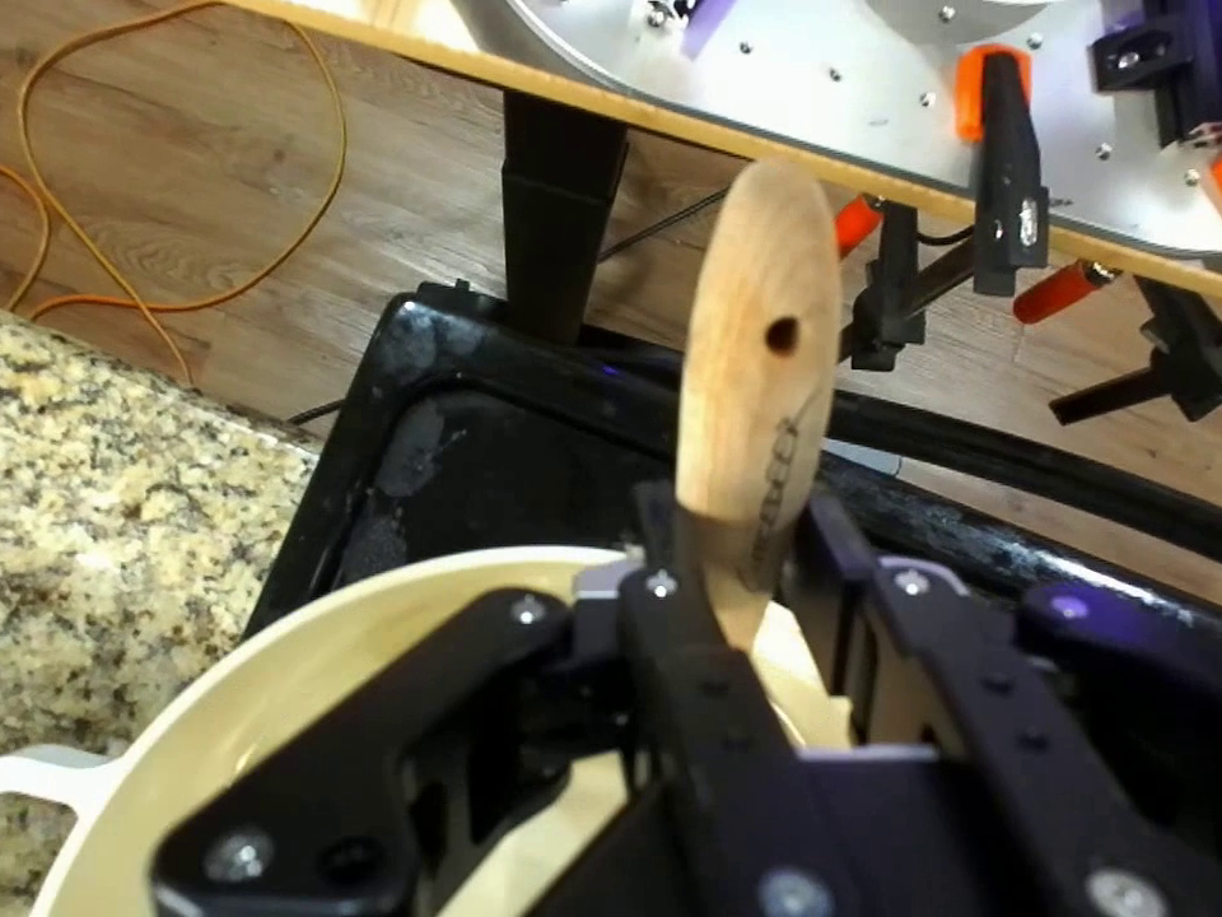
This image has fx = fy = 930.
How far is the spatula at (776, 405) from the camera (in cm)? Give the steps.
Actual size ≈ 2.4 cm
Opposite edges: (679, 393), (830, 412)
Apparent size = √((830 − 679)² + (412 − 393)²) = 152 px
Depth = focal length × actual size / apparent size = 930 × 2.4 / 152 = 14.7 cm
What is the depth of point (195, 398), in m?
0.405
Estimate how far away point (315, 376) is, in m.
1.269
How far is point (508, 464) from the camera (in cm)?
35.4
